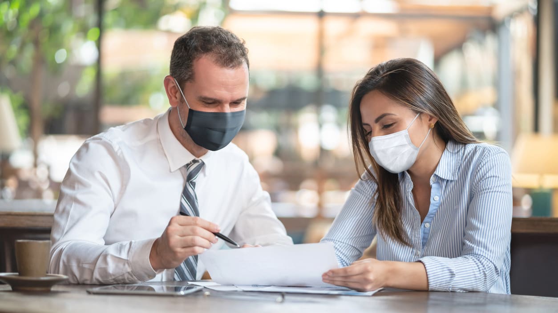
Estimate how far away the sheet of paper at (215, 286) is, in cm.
249.2
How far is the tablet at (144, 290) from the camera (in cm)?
238.6
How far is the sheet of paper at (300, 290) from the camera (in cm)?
244.4
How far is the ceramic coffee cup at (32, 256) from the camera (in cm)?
233.8
